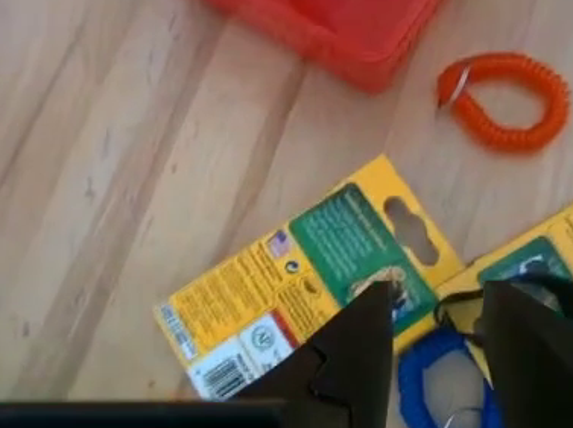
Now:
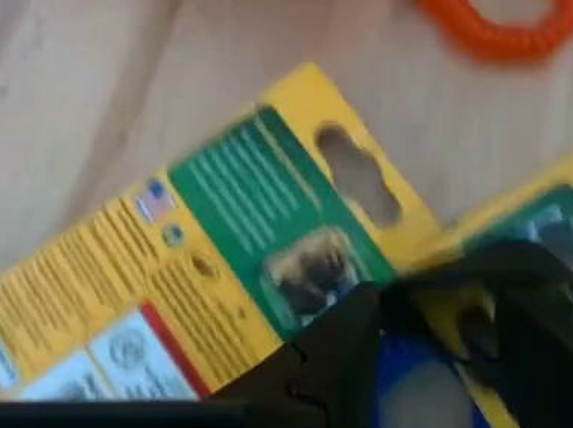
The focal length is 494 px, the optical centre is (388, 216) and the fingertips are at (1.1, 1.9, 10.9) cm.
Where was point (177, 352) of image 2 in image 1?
[293, 342]
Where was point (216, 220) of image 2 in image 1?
[319, 258]
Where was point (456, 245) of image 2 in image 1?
[473, 278]
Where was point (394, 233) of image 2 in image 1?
[433, 269]
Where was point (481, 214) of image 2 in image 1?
[489, 257]
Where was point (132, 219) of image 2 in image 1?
[266, 255]
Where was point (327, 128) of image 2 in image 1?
[392, 198]
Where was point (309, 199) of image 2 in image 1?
[379, 246]
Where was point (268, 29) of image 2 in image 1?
[351, 128]
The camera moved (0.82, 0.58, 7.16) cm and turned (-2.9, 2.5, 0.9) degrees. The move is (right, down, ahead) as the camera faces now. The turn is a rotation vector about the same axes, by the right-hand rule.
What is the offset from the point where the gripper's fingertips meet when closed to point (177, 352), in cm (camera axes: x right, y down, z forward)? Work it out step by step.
Match in image 1: (293, 342)
Lens distortion: small
With the camera's turn undone = (293, 342) rotated by (2.9, -2.5, -0.9) degrees = (273, 318)
Shift in x = 273 - 177 = 96 px
Pixels from centre = 273 - 388 = -115 px
Depth = (focal length * move right - pixels from centre * move ahead) / shift = (494 * 0.82 - (-115) * 7.16) / 96 = (405.08 - (-823.4)) / 96 = 1228.48 / 96 = 12.8 cm
Right of the camera = (x - centre x) * depth / focal length = (177 - 388) * 12.8 / 494 = -5.5 cm
Down from the camera = (y - centre y) * depth / focal length = (352 - 216) * 12.8 / 494 = 3.5 cm
Offset = (right, down, depth) - fingertips = (-5.5, 3.5, 12.8) - (1.1, 1.9, 10.9) = (-6.6, 1.6, 1.9) cm
Would closing now pinch that exact spot? no
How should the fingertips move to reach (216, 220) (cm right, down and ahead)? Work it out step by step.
Match in image 1: (319, 258)
Lens distortion: small
With the camera's turn undone = (319, 258) rotated by (2.9, -2.5, -0.9) degrees = (298, 234)
Shift in x = 298 - 216 = 82 px
Pixels from centre = 298 - 388 = -90 px
Depth = (focal length * move right - pixels from centre * move ahead) / shift = (494 * 0.82 - (-90) * 7.16) / 82 = (405.08 - (-644.4)) / 82 = 1049.48 / 82 = 12.8 cm
Right of the camera = (x - centre x) * depth / focal length = (216 - 388) * 12.8 / 494 = -4.5 cm
Down from the camera = (y - centre y) * depth / focal length = (220 - 216) * 12.8 / 494 = 0.1 cm
Offset = (right, down, depth) - fingertips = (-4.5, 0.1, 12.8) - (1.1, 1.9, 10.9) = (-5.6, -1.8, 1.9) cm
Would closing now pinch that exact spot? no
